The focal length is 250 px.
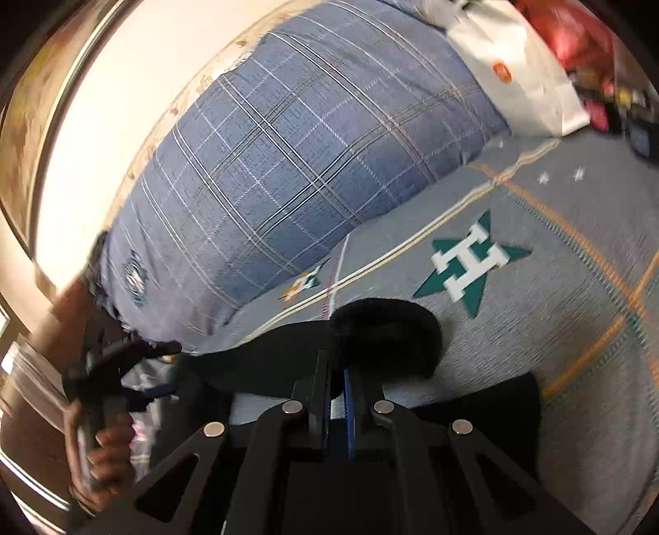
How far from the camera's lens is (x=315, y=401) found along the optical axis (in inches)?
3.26

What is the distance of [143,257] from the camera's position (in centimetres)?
52.4

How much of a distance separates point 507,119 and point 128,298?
1014mm

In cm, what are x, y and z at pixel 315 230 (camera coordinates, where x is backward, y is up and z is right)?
(-44.0, 10.3, -3.0)

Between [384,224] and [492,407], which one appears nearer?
[492,407]

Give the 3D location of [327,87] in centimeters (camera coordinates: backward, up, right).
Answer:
(-32.9, 33.9, -0.8)

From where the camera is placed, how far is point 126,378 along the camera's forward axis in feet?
1.714

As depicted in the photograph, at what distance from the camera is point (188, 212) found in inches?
18.03

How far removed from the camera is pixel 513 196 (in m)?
0.192

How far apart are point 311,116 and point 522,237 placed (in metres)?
0.367

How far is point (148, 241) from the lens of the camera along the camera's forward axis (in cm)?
50.5

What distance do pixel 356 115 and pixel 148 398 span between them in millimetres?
532

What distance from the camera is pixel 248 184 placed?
0.418 m

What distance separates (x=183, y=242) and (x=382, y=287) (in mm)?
459

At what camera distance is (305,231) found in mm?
443

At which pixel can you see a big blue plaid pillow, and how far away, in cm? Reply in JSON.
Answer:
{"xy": [288, 165], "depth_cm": 39.4}

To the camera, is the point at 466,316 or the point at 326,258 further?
the point at 326,258

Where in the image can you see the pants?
(387,329)

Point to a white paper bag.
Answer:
(519, 74)

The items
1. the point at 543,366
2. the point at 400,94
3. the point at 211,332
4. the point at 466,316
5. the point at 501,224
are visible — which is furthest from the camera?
the point at 211,332
